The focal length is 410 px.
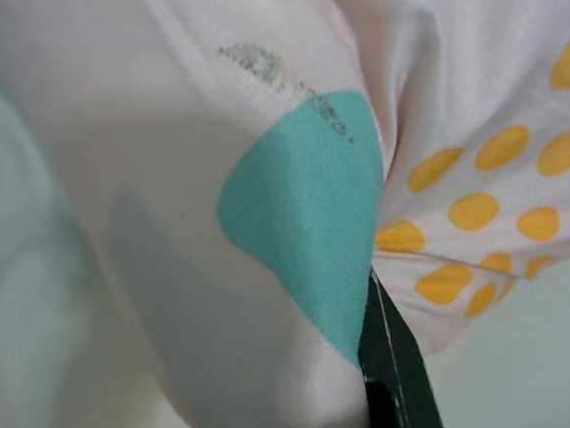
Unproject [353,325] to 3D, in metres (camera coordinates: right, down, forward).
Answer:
(0.012, 0.019, 0.068)

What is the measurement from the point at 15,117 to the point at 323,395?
0.366ft

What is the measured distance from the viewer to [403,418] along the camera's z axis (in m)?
0.06

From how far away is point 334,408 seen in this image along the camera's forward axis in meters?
0.07

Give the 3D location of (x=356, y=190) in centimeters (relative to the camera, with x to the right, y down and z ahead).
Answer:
(1.2, -0.4, 6.9)

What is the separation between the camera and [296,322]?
0.06m

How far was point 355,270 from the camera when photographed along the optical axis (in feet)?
0.23

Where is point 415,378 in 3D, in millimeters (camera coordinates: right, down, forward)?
(22, 28, 67)

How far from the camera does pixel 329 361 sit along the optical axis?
0.207 feet

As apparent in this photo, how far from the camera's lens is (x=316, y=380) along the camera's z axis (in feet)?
0.21

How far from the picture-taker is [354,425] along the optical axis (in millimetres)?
69

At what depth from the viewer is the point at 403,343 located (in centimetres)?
7.2

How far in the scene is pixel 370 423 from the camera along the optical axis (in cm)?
6.7
